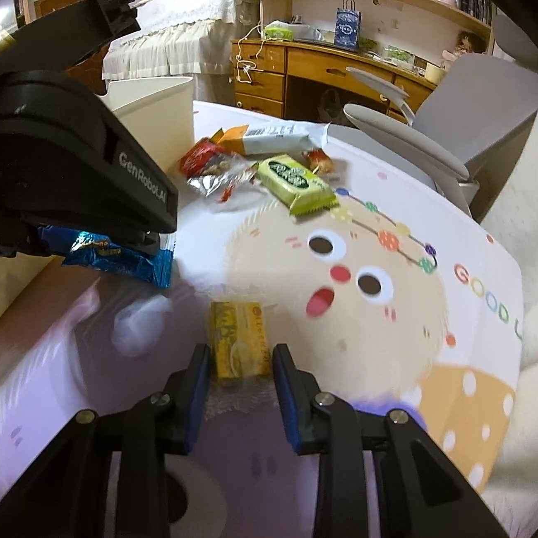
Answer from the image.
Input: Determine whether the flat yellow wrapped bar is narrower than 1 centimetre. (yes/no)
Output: No.
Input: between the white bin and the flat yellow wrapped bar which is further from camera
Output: Farther: the white bin
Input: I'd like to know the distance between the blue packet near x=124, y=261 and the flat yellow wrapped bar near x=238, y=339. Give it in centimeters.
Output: I'd say 8.2 centimetres.
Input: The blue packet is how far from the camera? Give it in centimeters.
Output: Roughly 14.2 centimetres.
